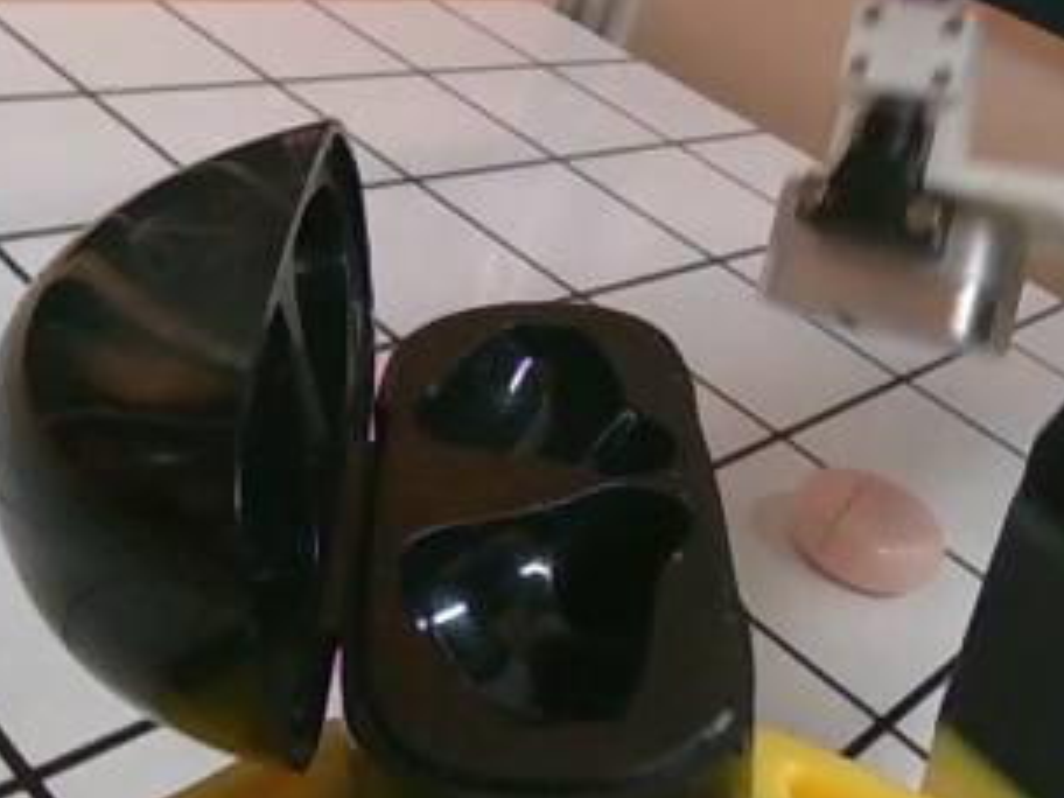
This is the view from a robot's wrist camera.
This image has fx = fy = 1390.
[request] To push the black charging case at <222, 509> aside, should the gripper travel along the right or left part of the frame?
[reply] Left
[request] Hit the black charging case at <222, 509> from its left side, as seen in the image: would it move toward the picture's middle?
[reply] Yes
